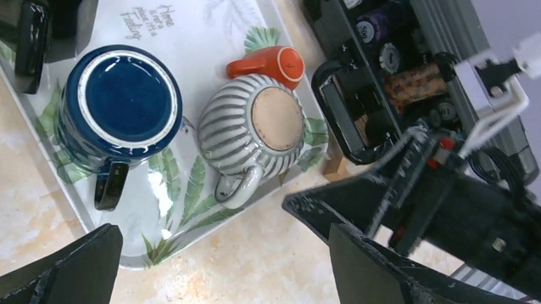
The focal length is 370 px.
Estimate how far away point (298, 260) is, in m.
0.431
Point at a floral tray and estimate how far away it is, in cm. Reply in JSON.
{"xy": [197, 33], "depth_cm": 39.1}
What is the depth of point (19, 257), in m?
0.291
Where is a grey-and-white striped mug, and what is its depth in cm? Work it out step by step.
Position in the image: (253, 131)
Opposite edges: (208, 163), (296, 96)
Size in the image = √((296 - 208)² + (163 - 96)²) = 111 px
Physical size ≈ 10.4 cm
Depth = focal length · physical size / size in the image = 370 · 10.4 / 111 = 34.7 cm
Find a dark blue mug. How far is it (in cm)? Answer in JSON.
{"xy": [121, 101], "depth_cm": 25.7}
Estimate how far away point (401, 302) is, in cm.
8.9
